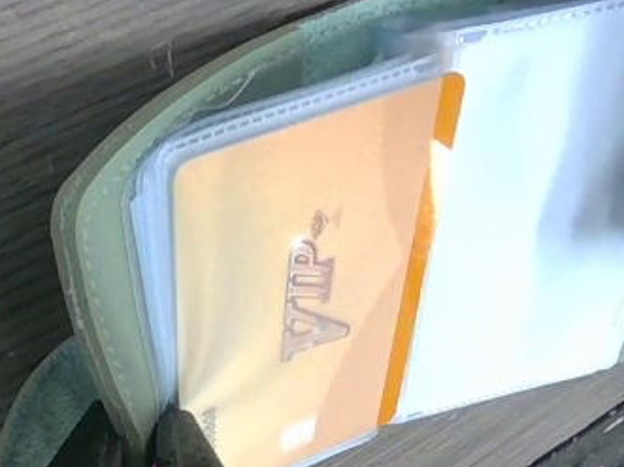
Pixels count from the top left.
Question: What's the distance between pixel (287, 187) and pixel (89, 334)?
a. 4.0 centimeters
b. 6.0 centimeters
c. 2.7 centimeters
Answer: a. 4.0 centimeters

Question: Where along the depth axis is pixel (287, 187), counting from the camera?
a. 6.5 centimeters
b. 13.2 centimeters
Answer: b. 13.2 centimeters

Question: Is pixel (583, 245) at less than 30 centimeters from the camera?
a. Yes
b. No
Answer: a. Yes

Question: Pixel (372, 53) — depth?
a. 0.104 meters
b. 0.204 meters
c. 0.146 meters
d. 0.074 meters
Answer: c. 0.146 meters

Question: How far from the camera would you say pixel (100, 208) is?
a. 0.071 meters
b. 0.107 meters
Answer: b. 0.107 meters

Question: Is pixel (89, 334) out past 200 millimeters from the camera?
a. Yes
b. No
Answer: b. No

